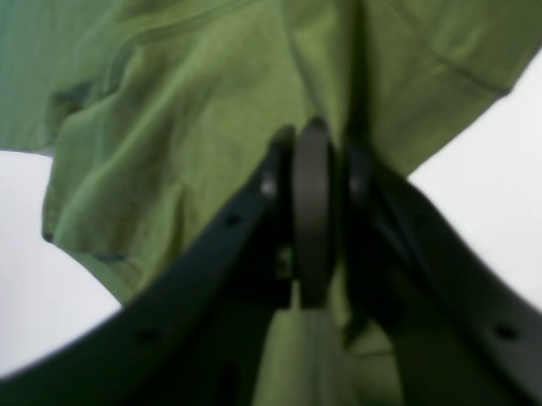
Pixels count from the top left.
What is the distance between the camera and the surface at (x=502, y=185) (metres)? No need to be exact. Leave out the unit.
0.11
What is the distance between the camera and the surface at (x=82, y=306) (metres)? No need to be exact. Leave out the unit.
0.21
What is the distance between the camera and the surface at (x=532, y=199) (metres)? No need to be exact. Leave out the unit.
0.10
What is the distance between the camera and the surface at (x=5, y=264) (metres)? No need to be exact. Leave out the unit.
0.27
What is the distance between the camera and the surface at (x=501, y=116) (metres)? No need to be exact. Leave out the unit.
0.11
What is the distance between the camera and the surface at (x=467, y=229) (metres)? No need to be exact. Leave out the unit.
0.11
